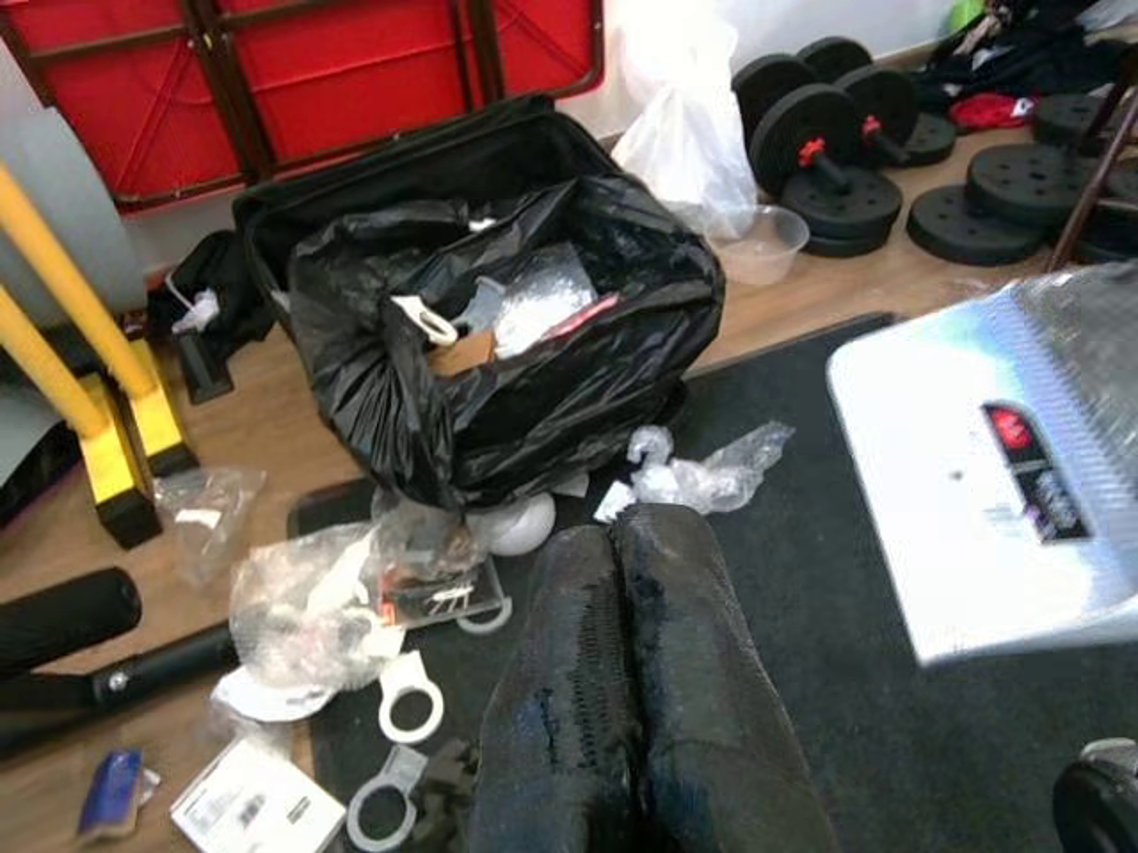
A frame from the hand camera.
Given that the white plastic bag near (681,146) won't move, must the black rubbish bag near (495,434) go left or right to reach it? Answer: right
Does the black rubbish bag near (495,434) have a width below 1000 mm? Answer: Yes.
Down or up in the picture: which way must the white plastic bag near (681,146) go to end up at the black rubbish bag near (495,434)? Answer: down
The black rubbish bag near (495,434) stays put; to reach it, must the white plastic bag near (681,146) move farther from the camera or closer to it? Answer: closer
